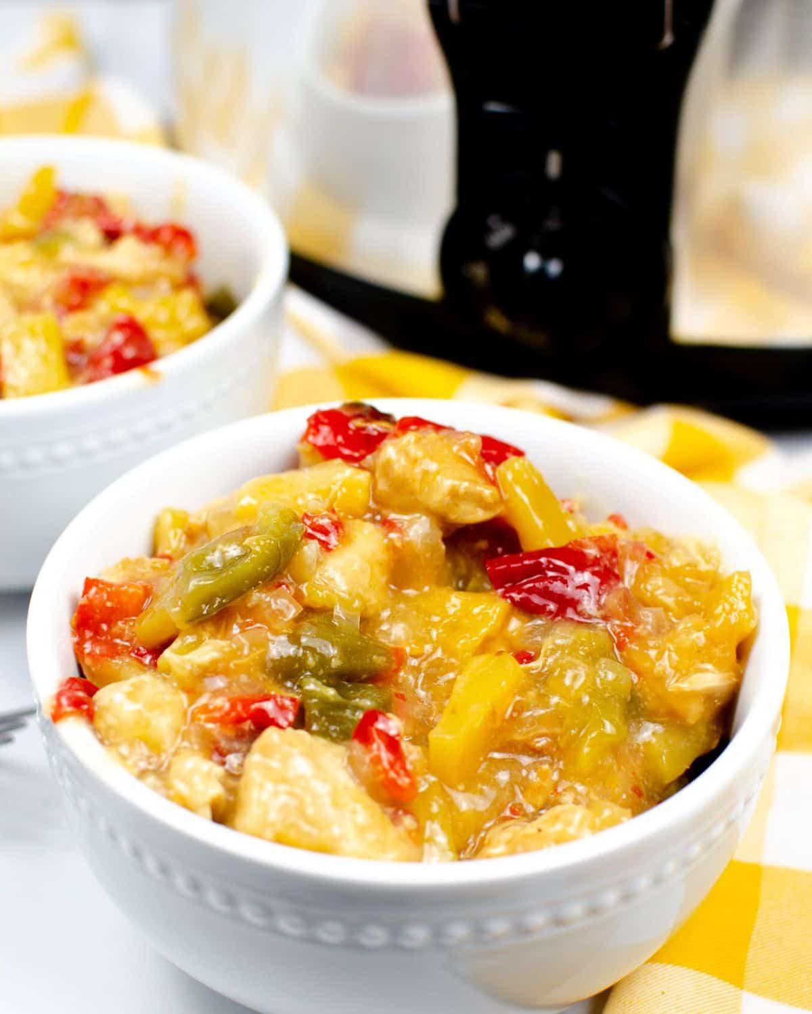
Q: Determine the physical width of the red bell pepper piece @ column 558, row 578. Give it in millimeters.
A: approximately 13 mm
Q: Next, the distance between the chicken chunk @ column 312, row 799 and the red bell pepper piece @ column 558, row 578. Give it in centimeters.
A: approximately 6.8 cm
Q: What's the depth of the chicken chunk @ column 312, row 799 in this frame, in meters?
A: approximately 0.320 m
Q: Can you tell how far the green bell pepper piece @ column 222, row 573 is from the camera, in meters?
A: approximately 0.351 m
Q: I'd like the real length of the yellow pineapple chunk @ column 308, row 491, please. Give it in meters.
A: approximately 0.026 m
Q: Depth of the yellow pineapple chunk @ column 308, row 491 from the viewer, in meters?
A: approximately 0.376 m
